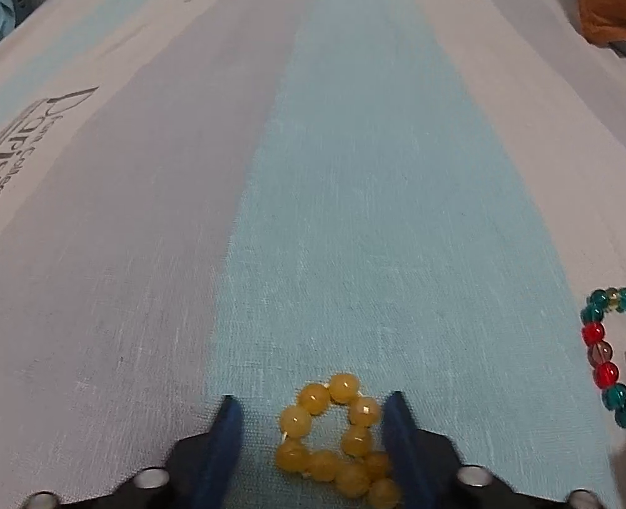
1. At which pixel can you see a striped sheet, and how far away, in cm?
(378, 186), 18.2 centimetres
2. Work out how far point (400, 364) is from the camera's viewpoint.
12.3 centimetres
